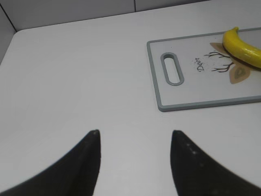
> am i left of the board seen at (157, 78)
Yep.
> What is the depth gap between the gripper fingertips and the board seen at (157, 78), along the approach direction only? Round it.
About 33 cm.
